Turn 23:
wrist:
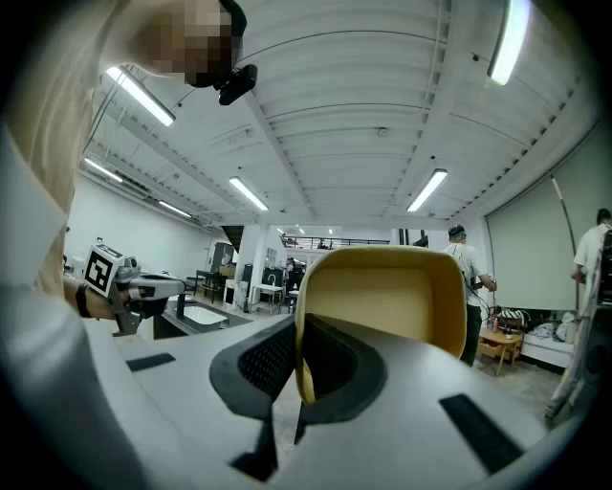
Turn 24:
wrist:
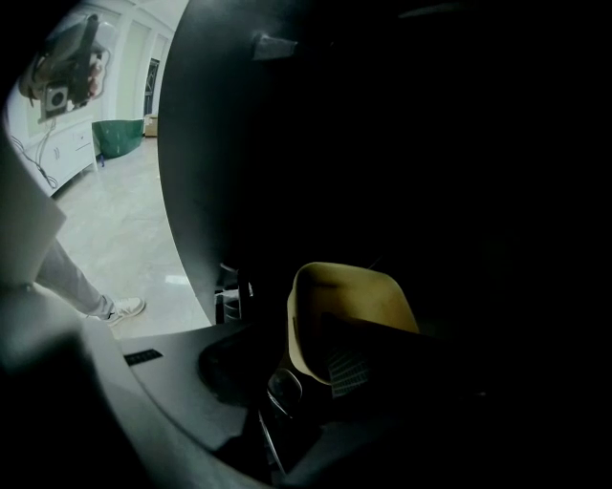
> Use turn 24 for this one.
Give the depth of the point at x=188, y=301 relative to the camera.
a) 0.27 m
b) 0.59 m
b)
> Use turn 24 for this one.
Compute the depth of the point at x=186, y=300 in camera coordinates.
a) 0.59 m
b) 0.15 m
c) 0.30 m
a)
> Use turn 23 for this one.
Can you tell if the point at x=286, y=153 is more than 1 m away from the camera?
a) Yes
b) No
a)
